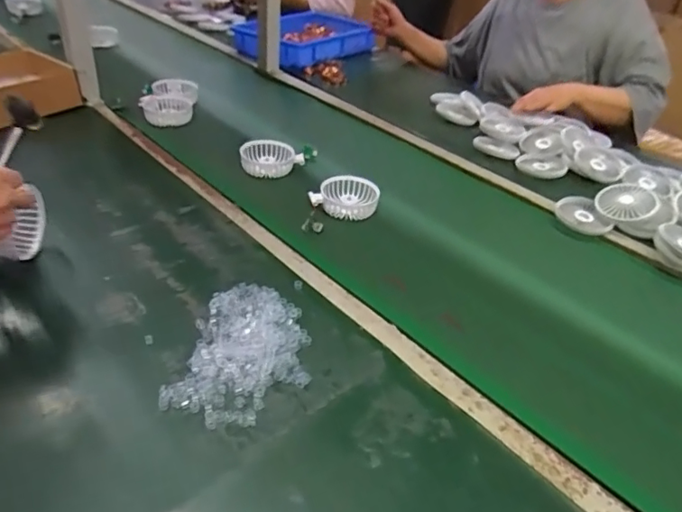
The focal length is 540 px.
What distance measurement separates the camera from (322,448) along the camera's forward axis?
48.6 centimetres

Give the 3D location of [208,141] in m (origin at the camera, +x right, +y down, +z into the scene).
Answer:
(-0.253, -0.220, 1.030)

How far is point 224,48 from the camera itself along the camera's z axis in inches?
57.79

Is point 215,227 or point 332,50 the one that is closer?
point 215,227

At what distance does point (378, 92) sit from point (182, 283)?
100.5 centimetres

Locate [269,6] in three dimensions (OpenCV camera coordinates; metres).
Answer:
(-0.146, -0.509, 1.099)

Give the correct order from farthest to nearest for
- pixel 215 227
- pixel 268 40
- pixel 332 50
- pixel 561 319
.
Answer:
pixel 332 50, pixel 268 40, pixel 215 227, pixel 561 319

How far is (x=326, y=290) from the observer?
66.9 cm

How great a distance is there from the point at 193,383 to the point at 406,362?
221 millimetres

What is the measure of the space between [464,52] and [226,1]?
0.883m

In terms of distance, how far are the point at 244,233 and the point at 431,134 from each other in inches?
22.42

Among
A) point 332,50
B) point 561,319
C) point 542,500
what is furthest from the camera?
point 332,50

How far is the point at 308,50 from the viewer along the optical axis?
133.6 cm

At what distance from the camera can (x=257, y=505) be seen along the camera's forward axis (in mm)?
440

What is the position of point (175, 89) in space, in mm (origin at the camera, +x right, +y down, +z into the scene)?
(-341, -343, 1109)

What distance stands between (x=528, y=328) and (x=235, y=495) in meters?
0.388

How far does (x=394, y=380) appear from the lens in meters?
0.556

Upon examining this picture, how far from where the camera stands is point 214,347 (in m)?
0.563

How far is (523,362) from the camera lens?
632mm

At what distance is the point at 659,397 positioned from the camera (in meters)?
0.562

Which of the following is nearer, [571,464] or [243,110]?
[571,464]

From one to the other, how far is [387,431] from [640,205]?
1.875 ft

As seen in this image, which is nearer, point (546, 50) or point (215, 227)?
point (215, 227)
